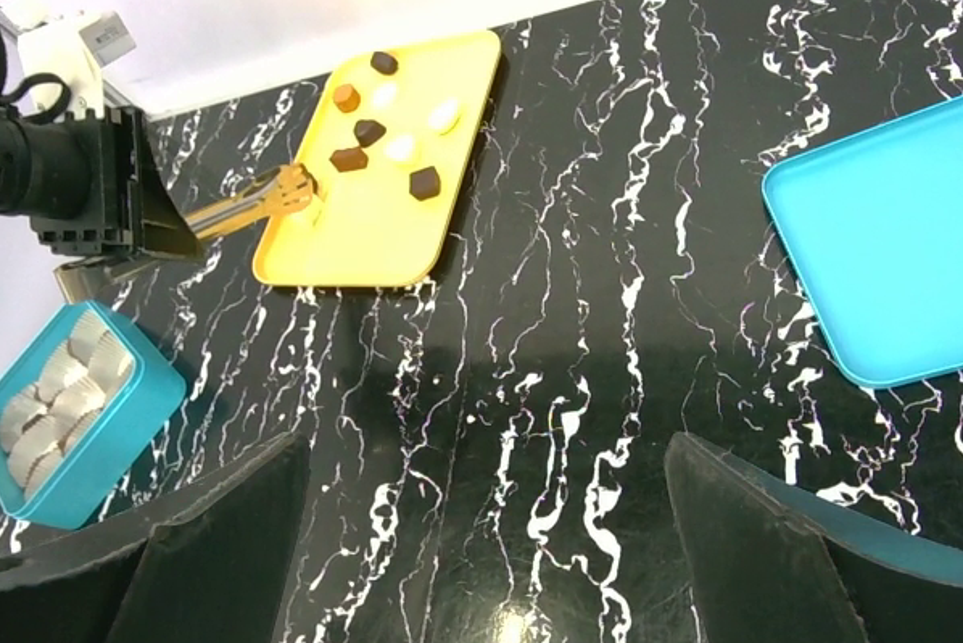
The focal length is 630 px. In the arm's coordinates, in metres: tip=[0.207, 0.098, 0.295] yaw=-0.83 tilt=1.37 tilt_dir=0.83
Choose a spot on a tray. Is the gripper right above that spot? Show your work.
Tray: pixel (889, 211)
Going straight down, the gripper lands at: (677, 597)
Gap right in the picture ≈ 0.175 m
Gap up in the picture ≈ 0.237 m
Picture right, in the arm's axes = (cos(yaw), sin(yaw)) = (cos(-0.83), sin(-0.83)) = (0.675, -0.738)
Picture up, in the arm's axes = (-sin(yaw), cos(yaw)) = (0.738, 0.675)
Move = gap right × picture right + gap up × picture up = 0.175 × (0.675, -0.738) + 0.237 × (0.738, 0.675) = (0.293, 0.031) m
New position = tip + move = (0.207, 0.098) + (0.293, 0.031) = (0.500, 0.129) m
Length of the move = √(0.293² + 0.031²) = 0.295 m
Lined up (within 0.02 m)? 0.295 ≥ 0.02, so no
